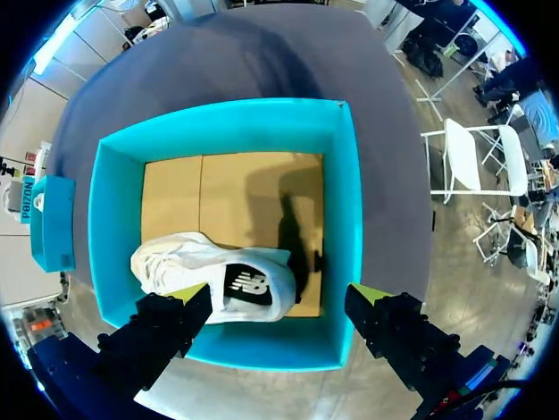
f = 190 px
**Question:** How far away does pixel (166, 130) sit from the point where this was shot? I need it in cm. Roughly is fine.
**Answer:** about 21 cm

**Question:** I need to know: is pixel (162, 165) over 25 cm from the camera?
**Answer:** yes

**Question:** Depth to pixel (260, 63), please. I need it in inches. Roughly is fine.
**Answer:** about 13 in

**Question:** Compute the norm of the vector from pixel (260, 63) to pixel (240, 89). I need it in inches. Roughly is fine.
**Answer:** about 4 in

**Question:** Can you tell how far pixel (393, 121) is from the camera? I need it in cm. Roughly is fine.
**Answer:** about 31 cm

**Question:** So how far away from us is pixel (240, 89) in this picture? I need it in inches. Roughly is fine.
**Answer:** about 13 in

